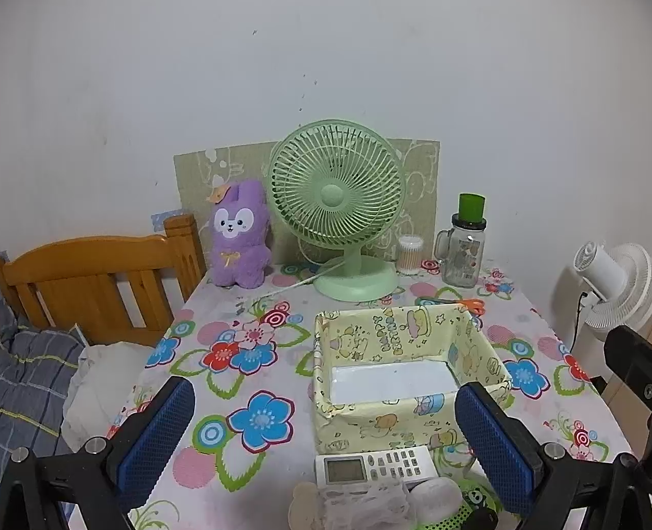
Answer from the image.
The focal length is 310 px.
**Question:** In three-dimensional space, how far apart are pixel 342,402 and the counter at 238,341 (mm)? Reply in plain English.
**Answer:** 212 mm

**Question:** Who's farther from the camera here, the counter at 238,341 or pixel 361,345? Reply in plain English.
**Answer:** The counter at 238,341, by depth.

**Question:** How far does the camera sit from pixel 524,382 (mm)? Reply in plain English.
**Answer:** Maybe 360 mm.

